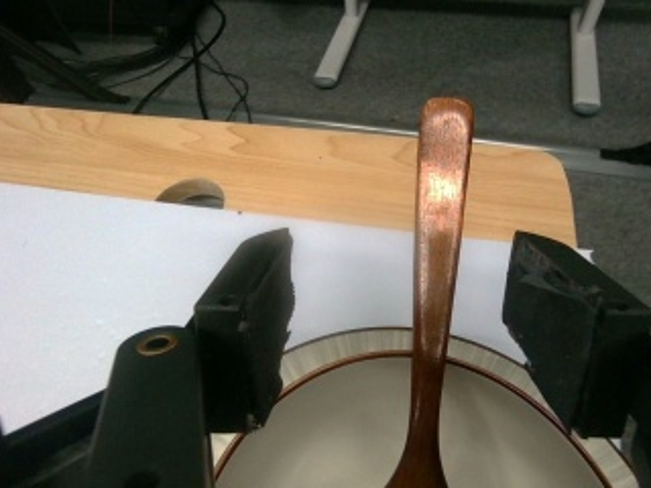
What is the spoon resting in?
The spoon is resting in a round dish with a brown-lined rim.
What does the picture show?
A robot gripper's two black jaws are open on either side of a brown spoon handle rising from a round dish on a table partly covered in white.
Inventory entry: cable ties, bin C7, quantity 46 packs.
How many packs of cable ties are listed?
46 packs
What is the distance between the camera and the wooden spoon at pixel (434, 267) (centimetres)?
12.0 cm
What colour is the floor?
The floor is dark grey.
